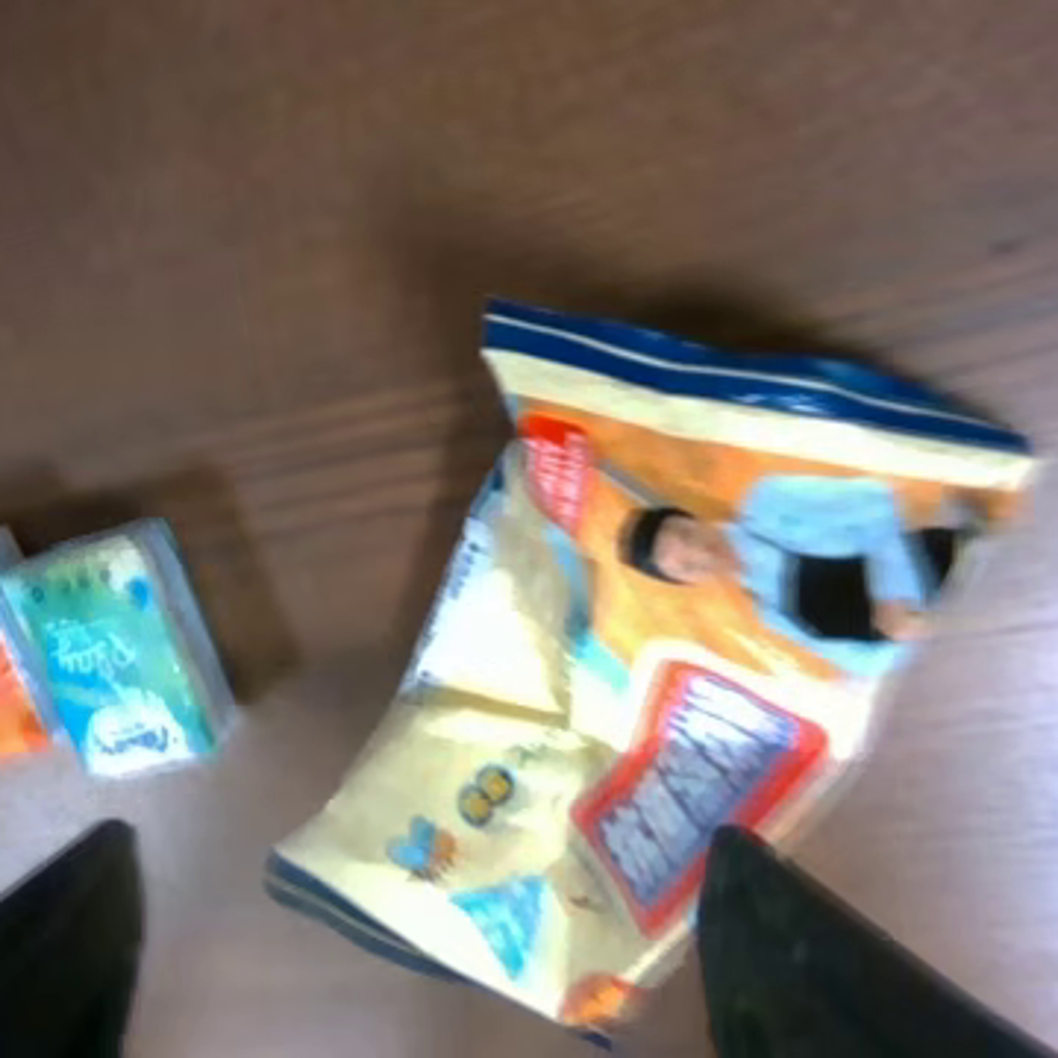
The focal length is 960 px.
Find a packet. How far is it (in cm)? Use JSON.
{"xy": [739, 509], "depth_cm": 20.7}
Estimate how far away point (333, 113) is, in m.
0.25
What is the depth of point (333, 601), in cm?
30.1
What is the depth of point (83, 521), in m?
0.31
